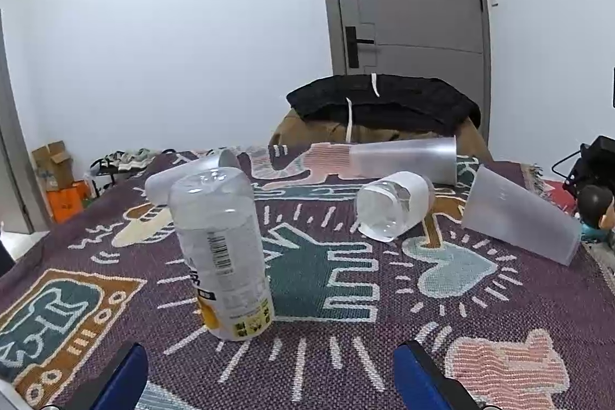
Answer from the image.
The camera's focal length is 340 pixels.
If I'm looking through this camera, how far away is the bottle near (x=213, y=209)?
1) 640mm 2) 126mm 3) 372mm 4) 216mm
4

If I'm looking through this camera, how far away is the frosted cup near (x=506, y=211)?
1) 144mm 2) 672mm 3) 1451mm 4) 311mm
4

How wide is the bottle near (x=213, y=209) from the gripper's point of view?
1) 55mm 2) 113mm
1

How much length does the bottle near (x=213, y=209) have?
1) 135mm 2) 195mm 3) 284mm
1

